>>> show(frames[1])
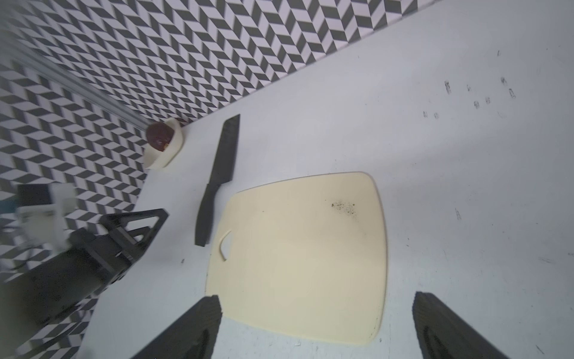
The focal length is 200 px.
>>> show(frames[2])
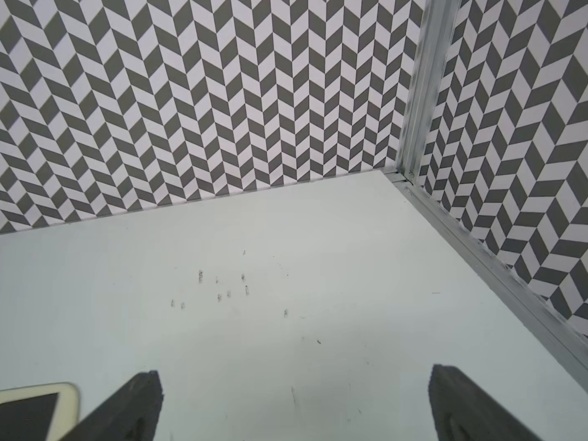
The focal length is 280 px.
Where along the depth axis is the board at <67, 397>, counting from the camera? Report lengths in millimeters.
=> Along the camera's viewing axis, the board at <67, 397> is 223mm out.
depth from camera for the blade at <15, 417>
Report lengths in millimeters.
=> The camera depth at the blade at <15, 417> is 208mm.
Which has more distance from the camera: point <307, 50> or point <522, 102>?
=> Of point <522, 102> and point <307, 50>, the one with the larger depth is point <307, 50>.
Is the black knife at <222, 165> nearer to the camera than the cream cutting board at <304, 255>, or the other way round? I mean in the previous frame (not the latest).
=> Of the black knife at <222, 165> and the cream cutting board at <304, 255>, the one nearer the lens is the cream cutting board.
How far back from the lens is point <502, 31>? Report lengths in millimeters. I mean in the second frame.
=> The distance from the camera to point <502, 31> is 354mm.
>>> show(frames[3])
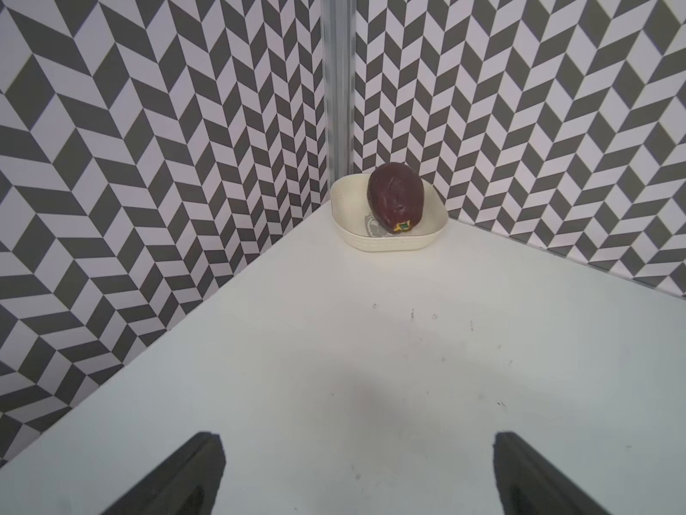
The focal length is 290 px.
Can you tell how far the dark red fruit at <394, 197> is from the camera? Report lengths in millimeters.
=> Measured from the camera, the dark red fruit at <394, 197> is 372mm away.
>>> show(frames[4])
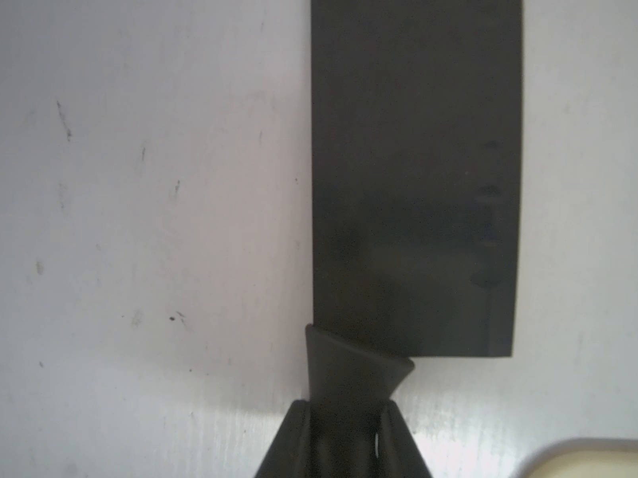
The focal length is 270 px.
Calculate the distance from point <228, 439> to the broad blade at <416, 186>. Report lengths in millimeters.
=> Between point <228, 439> and the broad blade at <416, 186>, the distance is 118mm.
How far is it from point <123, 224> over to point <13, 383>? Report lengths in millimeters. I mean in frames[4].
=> From point <123, 224> to point <13, 383> it is 84mm.
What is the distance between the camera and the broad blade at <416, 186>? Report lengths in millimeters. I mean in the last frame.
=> Seen from the camera, the broad blade at <416, 186> lies at a depth of 93mm.
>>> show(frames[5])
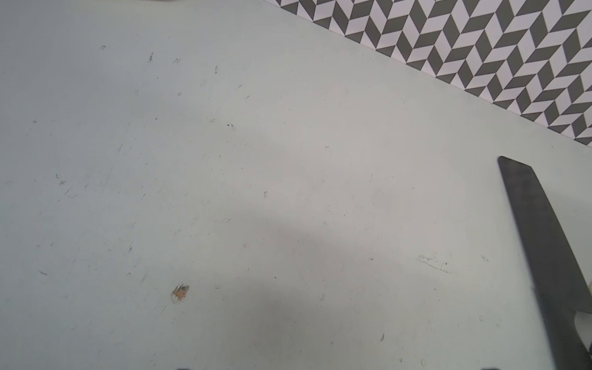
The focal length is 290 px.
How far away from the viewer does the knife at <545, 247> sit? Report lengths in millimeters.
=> The z-distance from the camera to the knife at <545, 247> is 306mm.
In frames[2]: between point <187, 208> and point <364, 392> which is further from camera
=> In terms of distance to the camera, between point <187, 208> and point <364, 392> the larger belongs to point <187, 208>.
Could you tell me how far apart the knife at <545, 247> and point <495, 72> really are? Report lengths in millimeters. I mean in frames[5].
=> The knife at <545, 247> and point <495, 72> sit about 257mm from each other.
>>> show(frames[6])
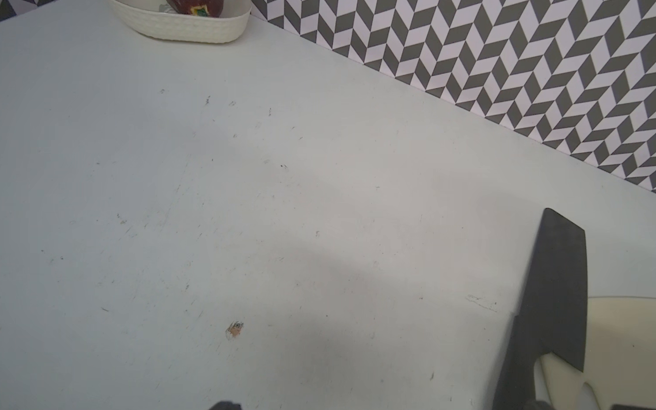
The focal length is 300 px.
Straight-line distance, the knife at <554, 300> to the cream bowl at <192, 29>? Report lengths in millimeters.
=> The straight-line distance between the knife at <554, 300> and the cream bowl at <192, 29> is 483mm.
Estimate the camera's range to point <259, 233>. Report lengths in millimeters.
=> Point <259, 233> sits 252mm from the camera.
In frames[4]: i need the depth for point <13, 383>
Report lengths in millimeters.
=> Measured from the camera, point <13, 383> is 110mm away.
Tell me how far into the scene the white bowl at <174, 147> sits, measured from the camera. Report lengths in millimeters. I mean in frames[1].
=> From the lens, the white bowl at <174, 147> is about 543mm away.
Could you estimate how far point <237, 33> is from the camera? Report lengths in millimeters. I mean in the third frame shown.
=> Point <237, 33> is at a depth of 296mm.
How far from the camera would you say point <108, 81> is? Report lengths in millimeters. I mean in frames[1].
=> The camera sees point <108, 81> at a depth of 548mm.
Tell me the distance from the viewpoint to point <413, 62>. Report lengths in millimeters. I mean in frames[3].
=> Point <413, 62> is at a depth of 382mm.
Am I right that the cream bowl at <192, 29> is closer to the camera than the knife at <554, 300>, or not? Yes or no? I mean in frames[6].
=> no
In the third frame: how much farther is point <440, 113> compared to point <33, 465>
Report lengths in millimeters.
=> How much farther point <440, 113> is than point <33, 465> from the camera: 191mm.
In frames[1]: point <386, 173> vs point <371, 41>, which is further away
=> Of point <386, 173> and point <371, 41>, the more distant from the viewpoint is point <371, 41>.
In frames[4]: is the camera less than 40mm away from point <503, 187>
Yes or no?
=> no
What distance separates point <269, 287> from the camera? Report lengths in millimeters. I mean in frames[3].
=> The camera is separated from point <269, 287> by 334mm.
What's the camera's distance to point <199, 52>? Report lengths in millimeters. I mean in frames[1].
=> The distance from the camera to point <199, 52> is 450mm.
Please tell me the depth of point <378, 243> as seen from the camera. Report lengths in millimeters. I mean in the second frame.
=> In camera coordinates, point <378, 243> has a depth of 384mm.
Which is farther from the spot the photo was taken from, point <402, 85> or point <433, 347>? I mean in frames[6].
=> Seen from the camera, of point <402, 85> and point <433, 347> the further one is point <402, 85>.
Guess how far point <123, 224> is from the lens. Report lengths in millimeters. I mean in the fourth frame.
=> Looking through the camera, point <123, 224> is about 103mm away.
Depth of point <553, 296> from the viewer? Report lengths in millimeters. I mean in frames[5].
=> Point <553, 296> appears at a camera distance of 273mm.
